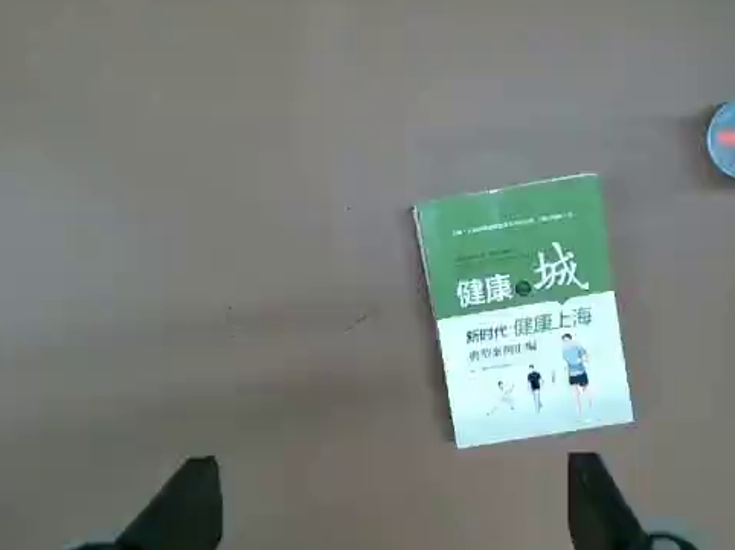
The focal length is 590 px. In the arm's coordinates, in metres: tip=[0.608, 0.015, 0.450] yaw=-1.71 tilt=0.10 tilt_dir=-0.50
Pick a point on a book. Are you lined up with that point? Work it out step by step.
Book: pixel (516, 256)
Going straight down, the gripper lands at: (409, 296)
Offset right in the picture ≈ 0.101 m
Offset up in the picture ≈ 0.040 m
Picture right, in the arm's axes = (cos(yaw), sin(yaw)) = (cos(-1.71), sin(-1.71)) = (-0.139, -0.990)
Picture up, in the arm's axes = (-sin(yaw), cos(yaw)) = (0.990, -0.139)
Move = offset right * picture right + offset up * picture up = 0.101 * (-0.139, -0.990) + 0.040 * (0.990, -0.139) = (0.026, -0.106) m
New position = tip + move = (0.608, 0.015) + (0.026, -0.106) = (0.634, -0.091) m
Length of the move = sqrt(0.026^2 + (-0.106)^2) = 0.109 m
Lined up (within 0.02 m)? 0.109 >= 0.02, so no
